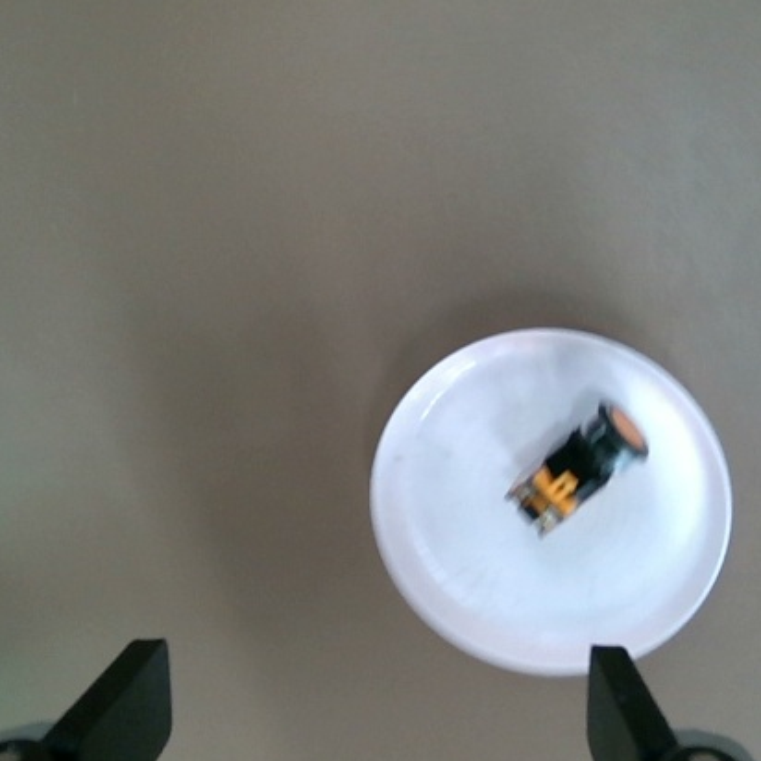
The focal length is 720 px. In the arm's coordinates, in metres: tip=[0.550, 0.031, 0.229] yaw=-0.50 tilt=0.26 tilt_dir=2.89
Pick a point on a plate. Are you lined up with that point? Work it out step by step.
Plate: at (623, 573)
Where the gripper would land: (514, 437)
Offset right in the image ≈ 0.059 m
Offset up in the image ≈ -0.072 m
Image right, in the arm's axes = (cos(yaw), sin(yaw)) = (cos(-0.50), sin(-0.50)) = (0.878, -0.479)
Image up, in the arm's axes = (-sin(yaw), cos(yaw)) = (0.479, 0.878)
Move = offset right * image right + offset up * image up = 0.059 * (0.878, -0.479) + (-0.072) * (0.479, 0.878) = (0.017, -0.091) m
Target = tip + move = (0.550, 0.031) + (0.017, -0.091) = (0.567, -0.060) m
Length of the move = sqrt(0.017^2 + (-0.091)^2) = 0.093 m
Lined up (within 0.02 m)? 0.093 >= 0.02, so no
